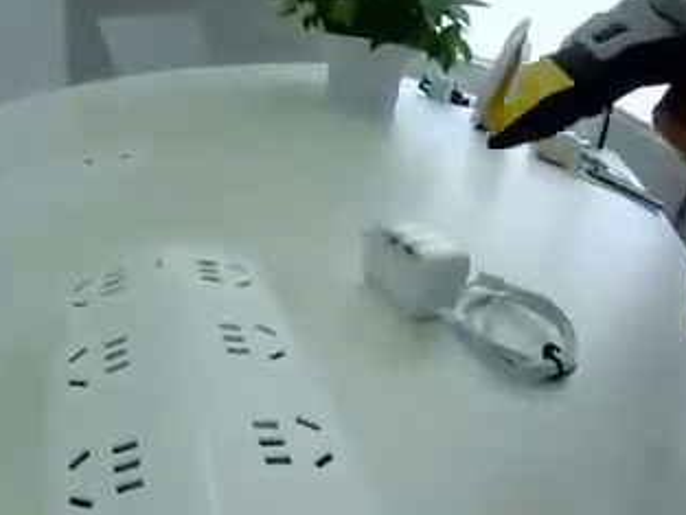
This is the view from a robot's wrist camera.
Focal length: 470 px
Which of point (132, 108) and point (575, 404) is at the greater distance from the camera?
Point (132, 108).
depth from camera for point (1, 472)
Approx. 11.1 cm.
Depth of point (187, 86) minus depth of point (643, 386)?
Approx. 58.7 cm.
Compared with point (369, 481), is point (115, 55) farther from the camera? Return a boolean.
True
What's the length of the vector from point (187, 86) to point (643, 386)?
Approx. 84.9 cm.
